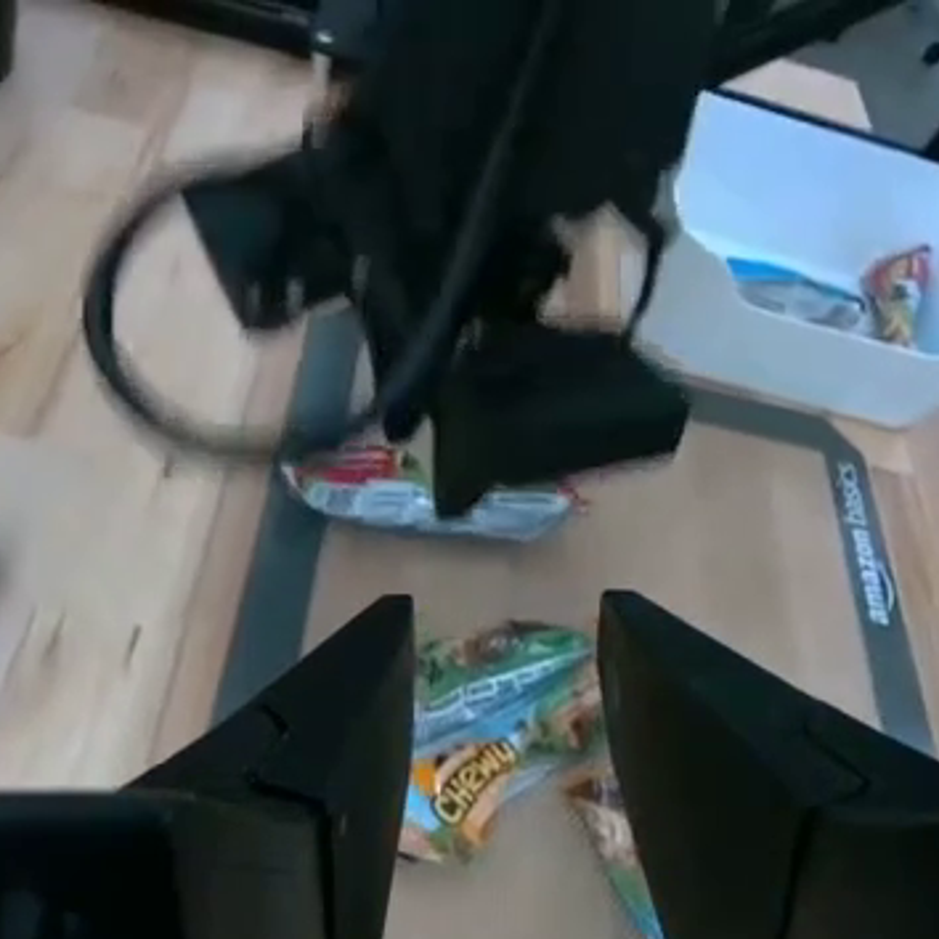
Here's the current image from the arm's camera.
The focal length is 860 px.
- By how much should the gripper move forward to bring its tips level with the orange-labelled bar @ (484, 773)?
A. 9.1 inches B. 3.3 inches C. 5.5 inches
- C
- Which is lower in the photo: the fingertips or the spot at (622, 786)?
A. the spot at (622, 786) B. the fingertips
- A
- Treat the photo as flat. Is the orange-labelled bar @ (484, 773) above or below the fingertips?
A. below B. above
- A
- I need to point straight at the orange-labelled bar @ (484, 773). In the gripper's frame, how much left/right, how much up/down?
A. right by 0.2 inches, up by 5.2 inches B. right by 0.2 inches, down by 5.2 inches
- B
